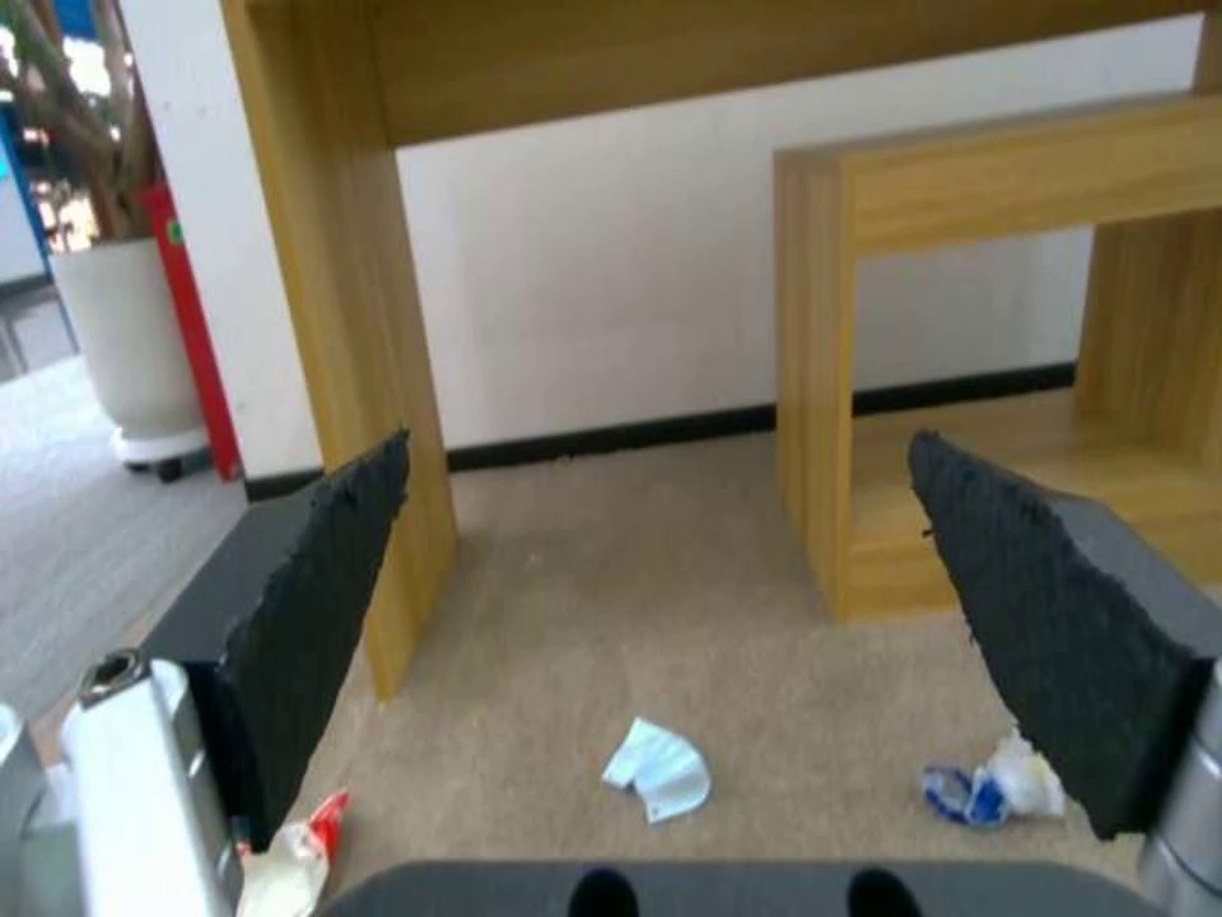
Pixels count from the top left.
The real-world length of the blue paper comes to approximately 111 mm.
